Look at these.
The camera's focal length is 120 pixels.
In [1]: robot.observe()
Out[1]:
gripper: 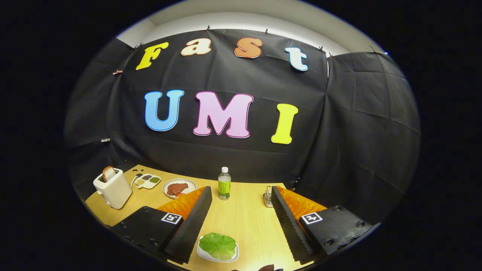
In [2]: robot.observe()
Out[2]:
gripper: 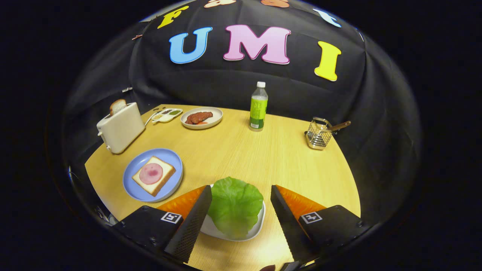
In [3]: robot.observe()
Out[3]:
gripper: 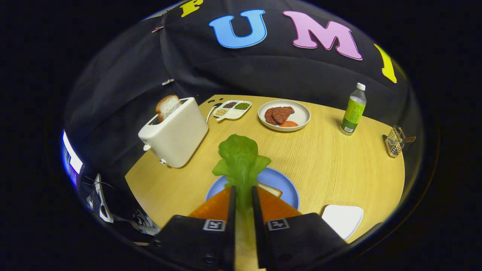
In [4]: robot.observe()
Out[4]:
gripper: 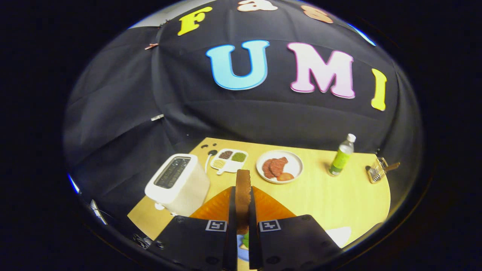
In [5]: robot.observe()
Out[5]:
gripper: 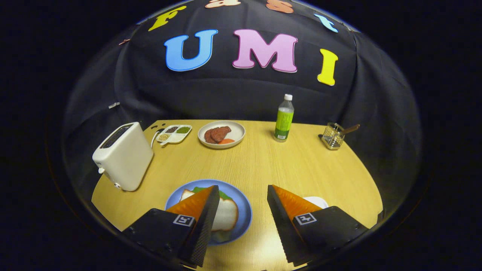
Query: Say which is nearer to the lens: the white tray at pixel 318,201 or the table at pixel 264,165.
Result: The white tray
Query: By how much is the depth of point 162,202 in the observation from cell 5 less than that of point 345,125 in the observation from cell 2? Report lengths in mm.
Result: 108 mm
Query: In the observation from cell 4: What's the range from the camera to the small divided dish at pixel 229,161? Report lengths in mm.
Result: About 567 mm
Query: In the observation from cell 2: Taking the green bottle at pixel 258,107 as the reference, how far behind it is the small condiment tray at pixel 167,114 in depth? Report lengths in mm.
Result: About 143 mm
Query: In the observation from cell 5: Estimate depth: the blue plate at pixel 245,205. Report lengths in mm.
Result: About 246 mm
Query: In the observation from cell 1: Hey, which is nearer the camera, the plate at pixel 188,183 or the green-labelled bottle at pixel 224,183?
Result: The green-labelled bottle
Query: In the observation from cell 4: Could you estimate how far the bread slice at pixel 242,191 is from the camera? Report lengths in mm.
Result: About 107 mm
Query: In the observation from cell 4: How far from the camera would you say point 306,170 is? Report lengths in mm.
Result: About 492 mm
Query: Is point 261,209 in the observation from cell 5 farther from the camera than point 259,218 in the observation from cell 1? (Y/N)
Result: N
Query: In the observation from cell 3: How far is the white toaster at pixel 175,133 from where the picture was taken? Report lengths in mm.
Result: About 306 mm
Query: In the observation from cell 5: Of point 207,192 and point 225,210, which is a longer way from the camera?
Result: Point 225,210
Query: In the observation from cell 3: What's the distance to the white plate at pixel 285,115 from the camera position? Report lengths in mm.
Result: About 446 mm
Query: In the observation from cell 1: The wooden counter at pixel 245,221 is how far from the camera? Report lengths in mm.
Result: About 429 mm
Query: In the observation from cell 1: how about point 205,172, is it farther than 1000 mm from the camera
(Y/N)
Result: N
